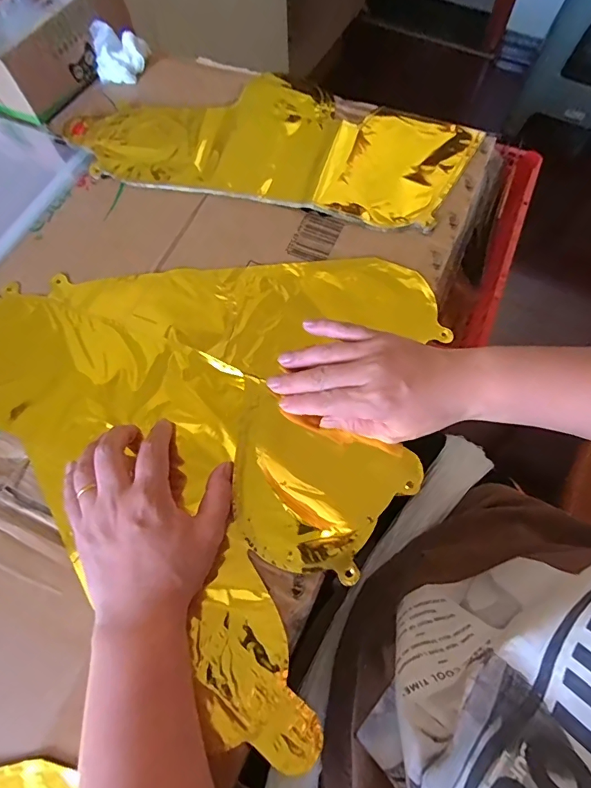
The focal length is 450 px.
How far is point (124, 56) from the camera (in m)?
0.493
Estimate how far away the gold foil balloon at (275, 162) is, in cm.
46.7
